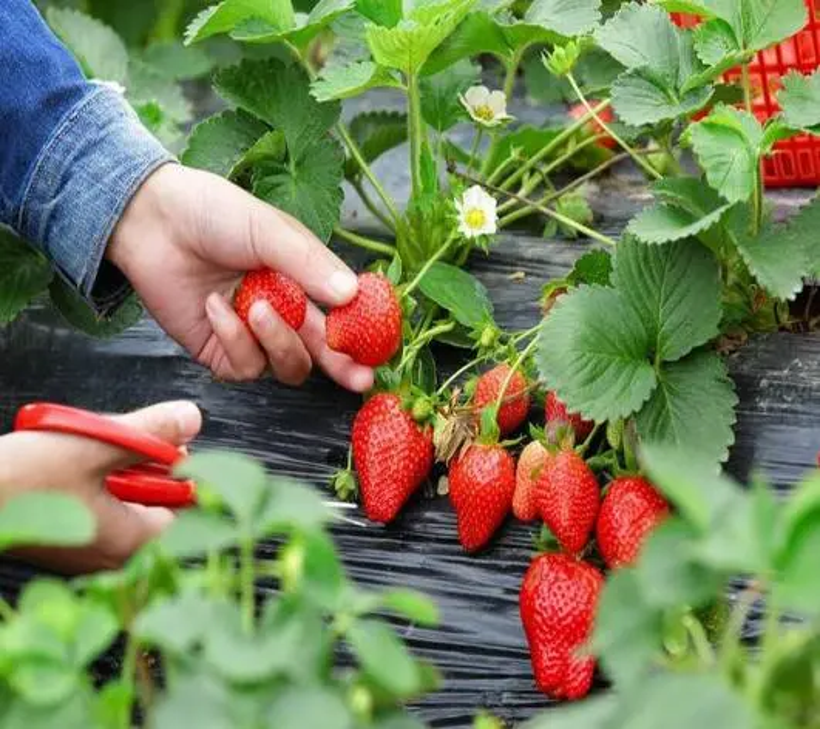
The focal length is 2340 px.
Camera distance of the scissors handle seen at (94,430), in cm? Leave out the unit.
105.7
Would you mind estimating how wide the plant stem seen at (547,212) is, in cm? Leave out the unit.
0.4
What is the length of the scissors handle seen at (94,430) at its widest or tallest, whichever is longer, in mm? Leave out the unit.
76
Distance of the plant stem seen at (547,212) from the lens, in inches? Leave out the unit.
53.6
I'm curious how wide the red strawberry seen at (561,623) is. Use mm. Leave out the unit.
33
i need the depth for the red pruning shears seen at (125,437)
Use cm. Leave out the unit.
106.4
